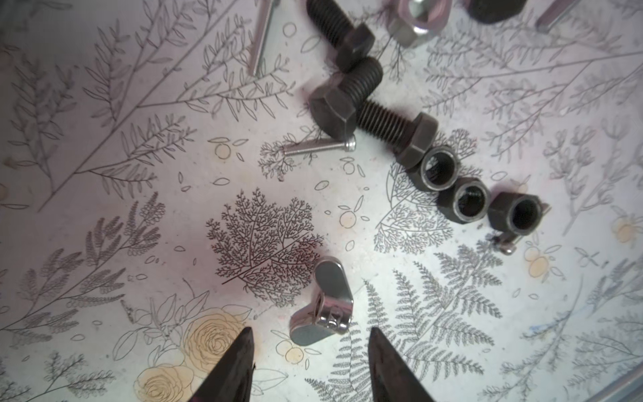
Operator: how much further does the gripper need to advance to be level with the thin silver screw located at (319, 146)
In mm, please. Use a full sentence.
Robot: Only counting the approach direction, the thin silver screw located at (319, 146) is forward of the fingertip plane by 50 millimetres.
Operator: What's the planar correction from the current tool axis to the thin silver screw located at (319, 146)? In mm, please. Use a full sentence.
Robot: The in-plane displacement from the gripper axis to the thin silver screw located at (319, 146) amounts to 2 millimetres to the right and 63 millimetres up.
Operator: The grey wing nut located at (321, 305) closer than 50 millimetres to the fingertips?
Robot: yes
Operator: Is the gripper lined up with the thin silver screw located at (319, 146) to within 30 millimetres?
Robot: no
